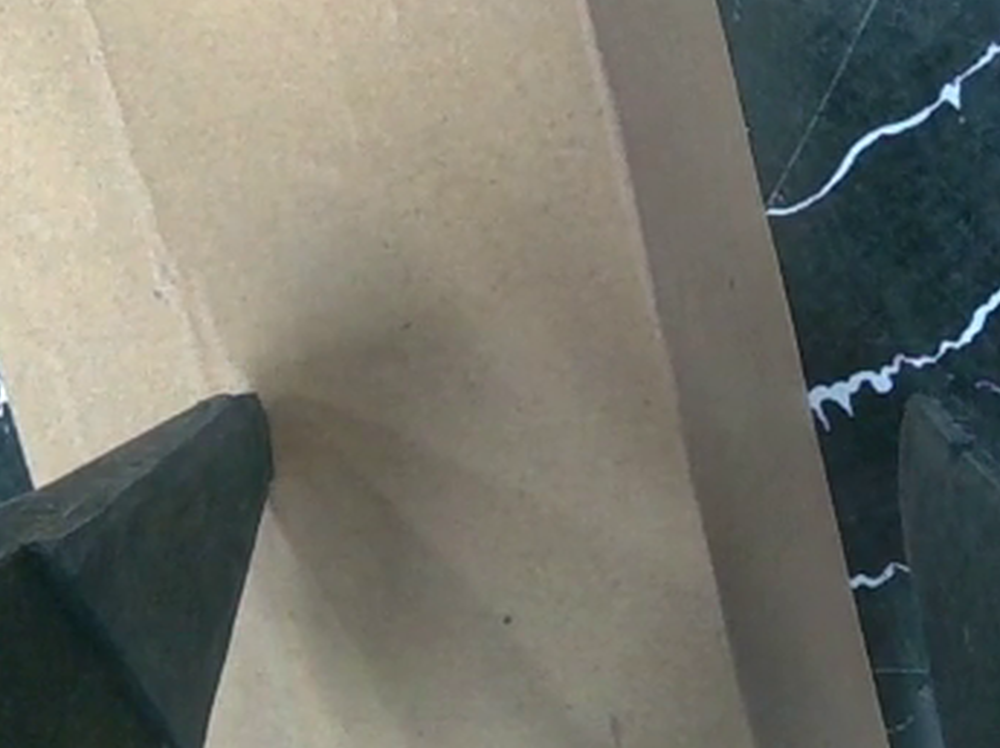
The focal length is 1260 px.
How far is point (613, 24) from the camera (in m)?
0.133
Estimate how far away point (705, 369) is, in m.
0.143
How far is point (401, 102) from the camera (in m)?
0.135
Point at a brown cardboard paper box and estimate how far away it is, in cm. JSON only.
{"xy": [294, 1], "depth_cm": 13.6}
